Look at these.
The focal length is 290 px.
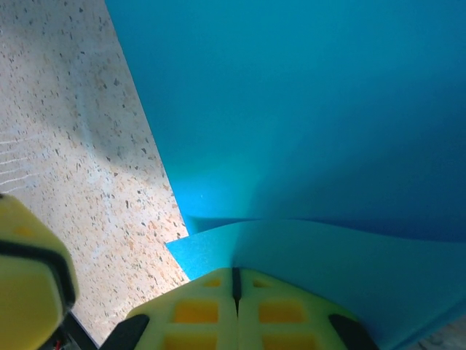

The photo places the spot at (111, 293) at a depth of 18.6 centimetres.
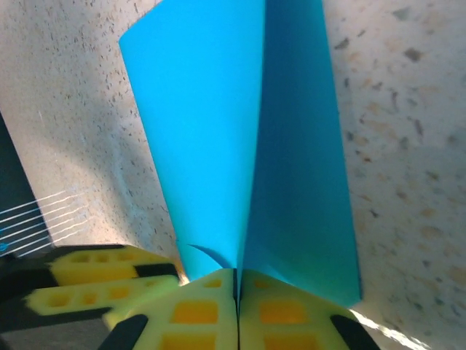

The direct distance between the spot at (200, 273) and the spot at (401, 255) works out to 9.9 centimetres.
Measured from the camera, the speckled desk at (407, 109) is 5.5 centimetres away.
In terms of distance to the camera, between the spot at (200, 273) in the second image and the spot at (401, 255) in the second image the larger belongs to the spot at (200, 273) in the second image.
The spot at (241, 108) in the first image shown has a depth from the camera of 7.1 centimetres.
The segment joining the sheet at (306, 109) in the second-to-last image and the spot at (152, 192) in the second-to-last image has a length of 7.3 centimetres.
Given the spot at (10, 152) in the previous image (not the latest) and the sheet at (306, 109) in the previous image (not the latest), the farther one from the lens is the spot at (10, 152) in the previous image (not the latest).
